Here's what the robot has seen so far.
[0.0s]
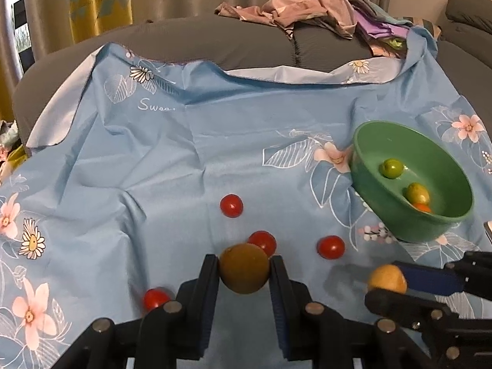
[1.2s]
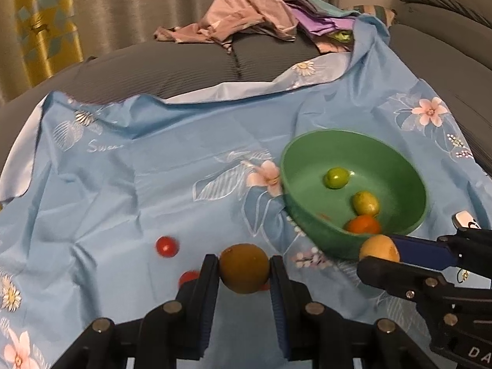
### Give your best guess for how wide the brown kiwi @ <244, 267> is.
2.4 cm

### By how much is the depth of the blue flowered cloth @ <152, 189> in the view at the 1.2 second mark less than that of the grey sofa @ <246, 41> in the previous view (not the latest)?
13.2 cm

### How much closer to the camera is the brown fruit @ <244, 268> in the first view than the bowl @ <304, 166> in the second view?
25.1 cm

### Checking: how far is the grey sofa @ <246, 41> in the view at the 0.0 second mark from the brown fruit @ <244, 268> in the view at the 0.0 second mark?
58.0 cm

